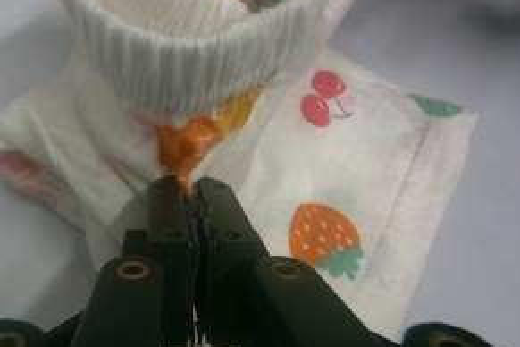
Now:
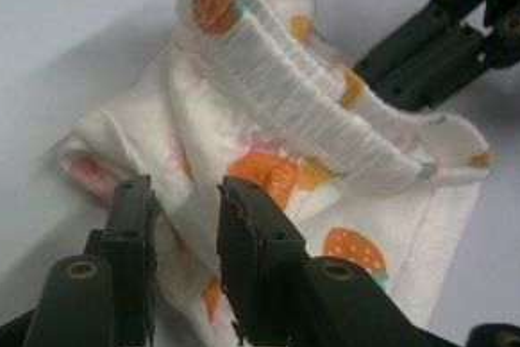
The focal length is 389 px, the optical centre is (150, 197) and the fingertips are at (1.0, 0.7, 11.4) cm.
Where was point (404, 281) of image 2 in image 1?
[382, 257]
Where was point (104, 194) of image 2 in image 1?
[33, 189]
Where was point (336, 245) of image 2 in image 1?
[305, 223]
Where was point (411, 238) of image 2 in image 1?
[391, 208]
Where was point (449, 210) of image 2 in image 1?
[436, 170]
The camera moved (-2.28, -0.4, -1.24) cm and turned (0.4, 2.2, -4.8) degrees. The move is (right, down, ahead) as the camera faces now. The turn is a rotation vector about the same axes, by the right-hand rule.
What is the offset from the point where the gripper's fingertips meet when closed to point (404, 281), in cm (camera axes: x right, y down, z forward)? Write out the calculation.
Same point in image 1: (382, 257)
Lens distortion: small
Corrected for the turn = (382, 257) rotated by (-0.4, -2.2, 4.8) degrees = (357, 277)
Parallax in x = 357 − 404 = -47 px
Pixels from centre = 357 − 150 = 207 px
Depth = (focal length × move right − pixels from centre × move ahead) ÷ parallax = (389 × (-2.28) − 207 × (-1.24)) ÷ (-47) = (-886.92 − (-256.68)) ÷ (-47) = -630.24 ÷ (-47) = 13.4 cm
Right of the camera ≈ 8.9 cm
Down from the camera ≈ 2.9 cm
Offset = (right, down, depth) − fingertips = (8.9, 2.9, 13.4) − (1.0, 0.7, 11.4) = (7.9, 2.2, 2.0) cm
Between the fingers? no
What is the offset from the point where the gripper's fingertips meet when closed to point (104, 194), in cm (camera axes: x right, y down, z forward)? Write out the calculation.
Same point in image 1: (33, 189)
Lens distortion: small
Corrected for the turn = (33, 189) rotated by (-0.4, -2.2, 4.8) degrees = (18, 181)
Parallax in x = 18 − 104 = -86 px
Pixels from centre = 18 − 150 = -132 px
Depth = (focal length × move right − pixels from centre × move ahead) ÷ parallax = (389 × (-2.28) − (-132) × (-1.24)) ÷ (-86) = (-886.92 − 163.68) ÷ (-86) = -1050.6 ÷ (-86) = 12.2 cm
Right of the camera = (x − centre x) × depth ÷ focal length = (104 − 150) × 12.2 ÷ 389 = -1.4 cm
Down from the camera = (y − centre y) × depth ÷ focal length = (194 − 197) × 12.2 ÷ 389 = -0.1 cm
Offset = (right, down, depth) − fingertips = (-1.4, -0.1, 12.2) − (1.0, 0.7, 11.4) = (-2.4, -0.8, 0.8) cm
Between the fingers? maybe
